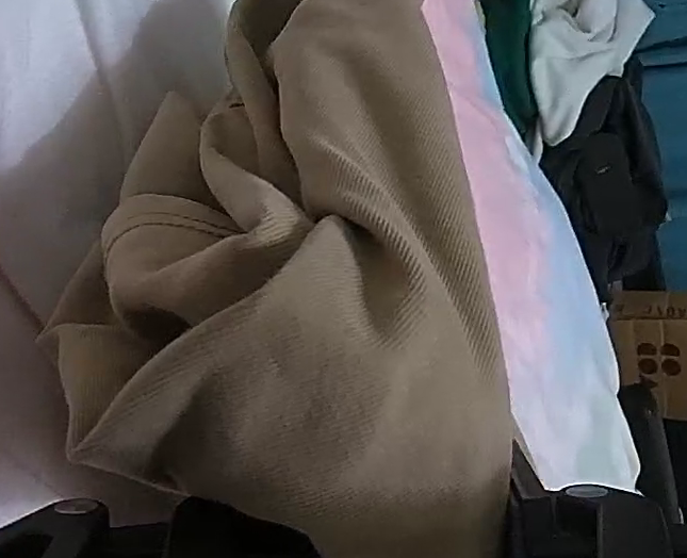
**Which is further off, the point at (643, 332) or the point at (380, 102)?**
The point at (643, 332)

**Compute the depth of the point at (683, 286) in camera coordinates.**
195.9cm

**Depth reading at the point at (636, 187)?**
133.8cm

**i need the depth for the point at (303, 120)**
12.6cm

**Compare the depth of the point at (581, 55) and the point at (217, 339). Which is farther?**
The point at (581, 55)

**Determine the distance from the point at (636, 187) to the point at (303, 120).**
132.7cm

